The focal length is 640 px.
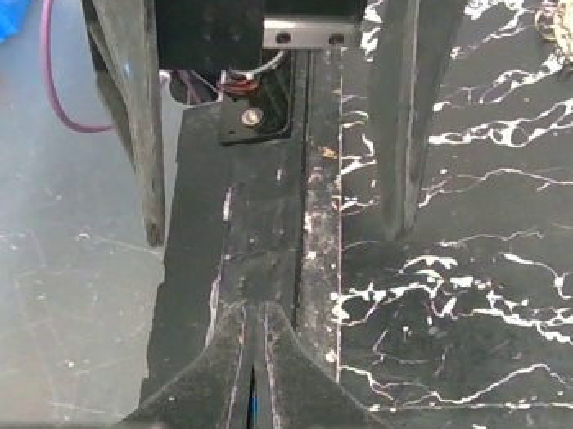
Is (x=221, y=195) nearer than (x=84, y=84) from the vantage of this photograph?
Yes

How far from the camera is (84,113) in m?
0.68

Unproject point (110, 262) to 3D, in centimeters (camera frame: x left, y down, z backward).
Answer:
(15.6, 4.3, -56.1)

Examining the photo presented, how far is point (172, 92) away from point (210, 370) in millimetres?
578

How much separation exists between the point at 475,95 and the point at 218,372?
46.7 cm

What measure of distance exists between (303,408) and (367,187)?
431 mm

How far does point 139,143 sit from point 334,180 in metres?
0.36

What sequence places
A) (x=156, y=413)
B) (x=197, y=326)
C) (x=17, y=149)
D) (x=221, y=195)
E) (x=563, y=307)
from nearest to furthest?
(x=156, y=413) → (x=563, y=307) → (x=197, y=326) → (x=221, y=195) → (x=17, y=149)

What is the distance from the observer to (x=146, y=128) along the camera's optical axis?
0.586ft

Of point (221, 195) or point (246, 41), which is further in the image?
point (221, 195)

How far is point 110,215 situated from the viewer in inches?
23.28

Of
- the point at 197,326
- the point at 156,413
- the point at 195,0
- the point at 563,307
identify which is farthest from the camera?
the point at 197,326

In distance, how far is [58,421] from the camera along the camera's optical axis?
0.49m

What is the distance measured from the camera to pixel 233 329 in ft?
0.41

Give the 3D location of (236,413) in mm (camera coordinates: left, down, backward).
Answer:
(7, 26, -83)

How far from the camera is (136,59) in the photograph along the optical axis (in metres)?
0.18

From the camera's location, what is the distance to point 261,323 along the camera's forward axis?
0.13m

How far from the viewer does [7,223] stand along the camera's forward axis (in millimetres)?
637

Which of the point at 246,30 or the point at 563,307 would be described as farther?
the point at 563,307

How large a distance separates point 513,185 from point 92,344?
35.2 cm

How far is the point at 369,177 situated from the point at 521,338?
17.1 cm

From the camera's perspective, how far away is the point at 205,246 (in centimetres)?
53.5

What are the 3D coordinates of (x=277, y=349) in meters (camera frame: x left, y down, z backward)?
(0.002, 0.024, -0.112)
